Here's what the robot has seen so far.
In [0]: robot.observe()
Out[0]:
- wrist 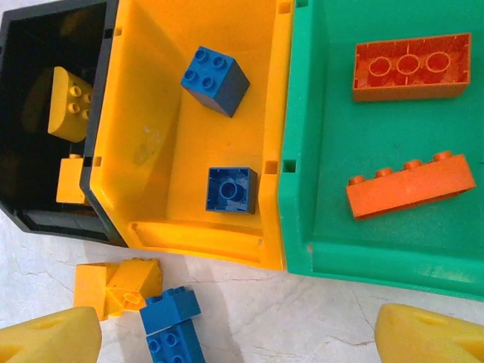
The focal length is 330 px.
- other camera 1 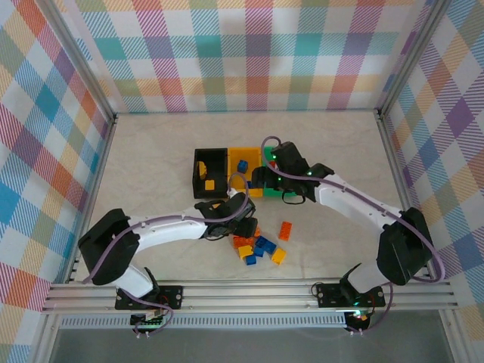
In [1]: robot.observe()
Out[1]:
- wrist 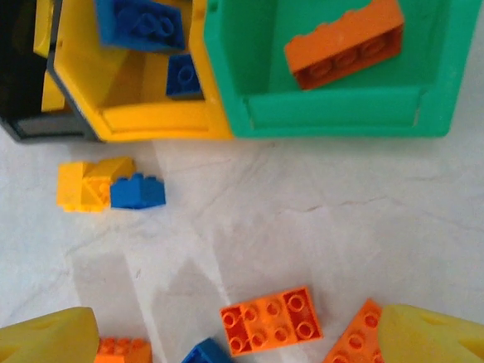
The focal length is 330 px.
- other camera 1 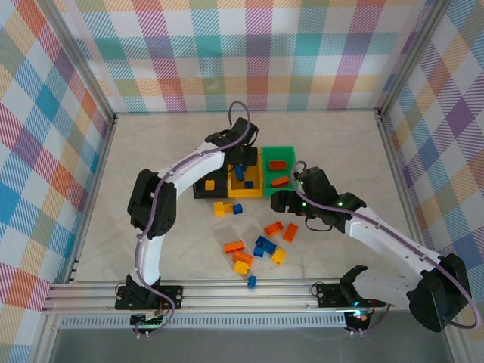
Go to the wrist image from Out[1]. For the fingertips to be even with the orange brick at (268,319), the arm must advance 84 millimeters.
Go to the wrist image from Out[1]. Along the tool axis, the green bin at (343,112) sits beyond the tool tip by 111 millimeters.
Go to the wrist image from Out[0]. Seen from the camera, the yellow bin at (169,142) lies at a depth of 269 millimeters.
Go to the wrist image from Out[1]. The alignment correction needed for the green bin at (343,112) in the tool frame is 59 millimeters to the right and 38 millimeters up.
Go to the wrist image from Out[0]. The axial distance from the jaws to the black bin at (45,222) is 173 millimeters.
